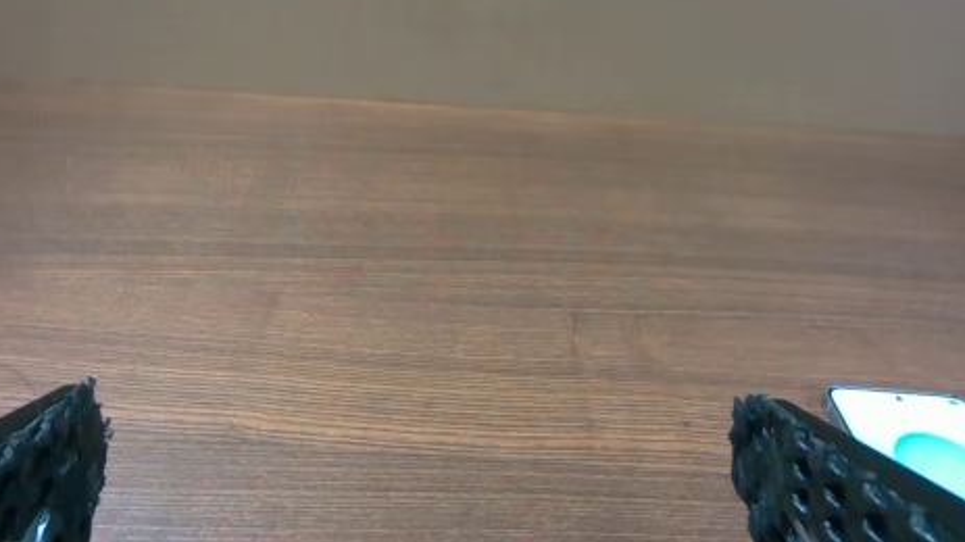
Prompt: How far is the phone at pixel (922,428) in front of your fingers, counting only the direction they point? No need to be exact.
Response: Approx. 16 cm.

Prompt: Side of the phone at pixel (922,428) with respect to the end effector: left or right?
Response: Right, judging by the image.

